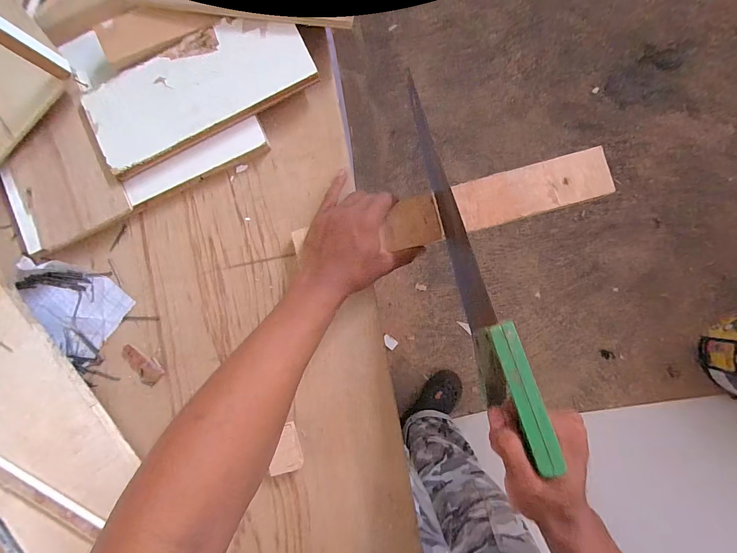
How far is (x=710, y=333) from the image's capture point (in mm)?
1054

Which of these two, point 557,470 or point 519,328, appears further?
point 519,328

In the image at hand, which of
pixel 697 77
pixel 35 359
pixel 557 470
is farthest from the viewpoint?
pixel 697 77

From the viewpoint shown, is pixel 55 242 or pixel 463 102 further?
pixel 463 102

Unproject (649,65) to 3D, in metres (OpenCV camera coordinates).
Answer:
(0.924, -0.694, 1.111)

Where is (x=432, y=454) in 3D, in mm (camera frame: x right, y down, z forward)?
(166, 463, 880)

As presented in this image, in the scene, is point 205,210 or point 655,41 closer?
point 205,210

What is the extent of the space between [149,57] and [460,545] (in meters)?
0.857

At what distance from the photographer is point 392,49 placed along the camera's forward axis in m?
1.162

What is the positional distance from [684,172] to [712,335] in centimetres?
54.2

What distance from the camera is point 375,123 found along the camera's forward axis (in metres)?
1.169

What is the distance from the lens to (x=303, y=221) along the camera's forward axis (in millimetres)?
432

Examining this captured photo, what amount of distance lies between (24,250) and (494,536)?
82.1cm

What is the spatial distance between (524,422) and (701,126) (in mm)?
1418

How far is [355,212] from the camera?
15.07 inches

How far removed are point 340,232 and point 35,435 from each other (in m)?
0.439

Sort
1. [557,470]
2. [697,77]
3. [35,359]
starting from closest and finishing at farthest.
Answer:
[557,470], [35,359], [697,77]

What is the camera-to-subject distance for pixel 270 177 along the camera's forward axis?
0.438m

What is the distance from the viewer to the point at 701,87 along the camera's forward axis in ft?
3.559

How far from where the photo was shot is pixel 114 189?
423 mm

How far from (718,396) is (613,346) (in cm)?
30.7

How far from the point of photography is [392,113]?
1.168 meters

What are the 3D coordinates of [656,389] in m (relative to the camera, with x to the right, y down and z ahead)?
(0.897, 0.352, 1.053)
